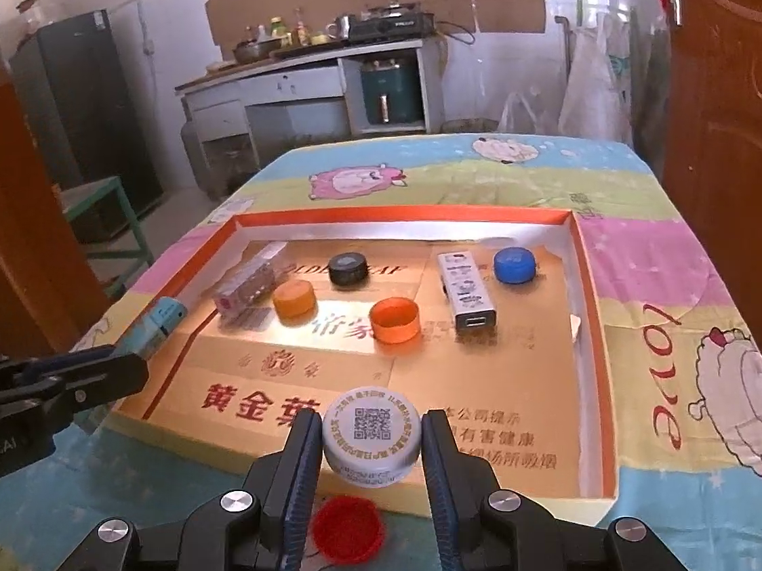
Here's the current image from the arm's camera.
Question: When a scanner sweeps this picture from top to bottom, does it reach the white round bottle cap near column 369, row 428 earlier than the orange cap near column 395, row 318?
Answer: no

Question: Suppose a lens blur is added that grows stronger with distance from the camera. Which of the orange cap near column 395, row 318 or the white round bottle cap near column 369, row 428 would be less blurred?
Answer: the white round bottle cap

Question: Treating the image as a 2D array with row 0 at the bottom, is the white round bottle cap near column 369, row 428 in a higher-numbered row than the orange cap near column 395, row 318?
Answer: no

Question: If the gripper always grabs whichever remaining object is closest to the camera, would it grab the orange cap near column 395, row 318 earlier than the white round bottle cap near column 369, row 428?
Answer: no

